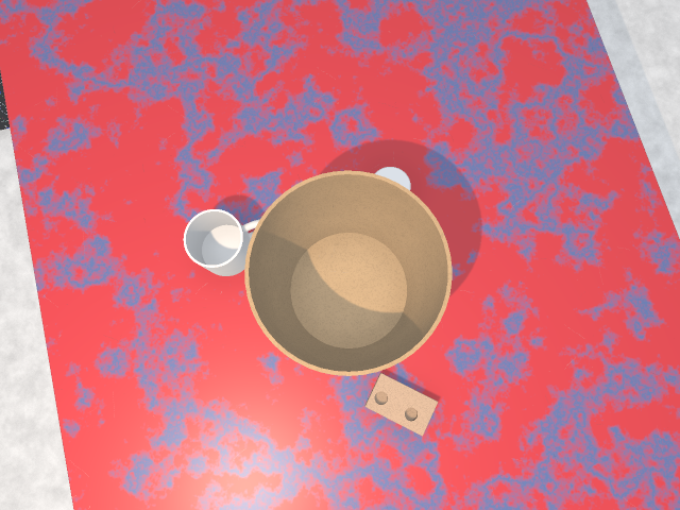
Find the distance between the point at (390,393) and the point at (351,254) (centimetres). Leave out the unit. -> 20.4
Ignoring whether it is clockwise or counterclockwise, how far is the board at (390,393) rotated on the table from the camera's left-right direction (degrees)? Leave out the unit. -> 26
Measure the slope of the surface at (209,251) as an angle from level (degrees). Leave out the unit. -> 0
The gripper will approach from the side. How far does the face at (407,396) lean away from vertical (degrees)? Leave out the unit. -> 90
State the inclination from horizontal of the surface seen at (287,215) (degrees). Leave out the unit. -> 86
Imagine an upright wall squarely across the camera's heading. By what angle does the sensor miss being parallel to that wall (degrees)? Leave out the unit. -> 80
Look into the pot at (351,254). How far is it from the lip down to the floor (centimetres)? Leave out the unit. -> 18.9
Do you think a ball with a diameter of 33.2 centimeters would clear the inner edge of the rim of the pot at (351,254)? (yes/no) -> no
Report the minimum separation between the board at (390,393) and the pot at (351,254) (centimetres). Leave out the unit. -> 3.2
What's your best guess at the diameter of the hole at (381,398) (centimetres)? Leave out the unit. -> 1.8
